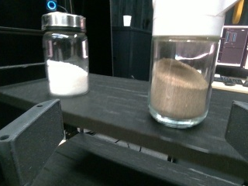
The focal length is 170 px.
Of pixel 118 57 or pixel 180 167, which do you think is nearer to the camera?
pixel 180 167

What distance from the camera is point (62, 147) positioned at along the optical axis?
62.9 cm

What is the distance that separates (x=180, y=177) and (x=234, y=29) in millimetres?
1665

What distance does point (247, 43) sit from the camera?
155.3 centimetres

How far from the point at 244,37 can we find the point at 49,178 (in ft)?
6.23

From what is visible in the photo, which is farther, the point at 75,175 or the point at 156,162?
the point at 156,162

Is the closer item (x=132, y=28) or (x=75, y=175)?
(x=75, y=175)

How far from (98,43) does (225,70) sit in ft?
4.41

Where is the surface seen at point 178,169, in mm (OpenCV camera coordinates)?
(182, 255, 554)

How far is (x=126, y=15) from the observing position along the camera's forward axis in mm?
2404

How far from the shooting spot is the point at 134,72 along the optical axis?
187.3 centimetres

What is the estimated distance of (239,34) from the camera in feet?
5.18

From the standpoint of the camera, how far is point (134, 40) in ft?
5.81

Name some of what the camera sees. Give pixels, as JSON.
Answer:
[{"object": "rack", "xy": [119, 104]}]

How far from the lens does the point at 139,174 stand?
0.52 m

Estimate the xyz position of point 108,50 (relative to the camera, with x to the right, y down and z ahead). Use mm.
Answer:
(-133, -357, 1425)

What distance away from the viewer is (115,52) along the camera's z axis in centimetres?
182.4

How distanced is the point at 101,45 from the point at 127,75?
1.689ft
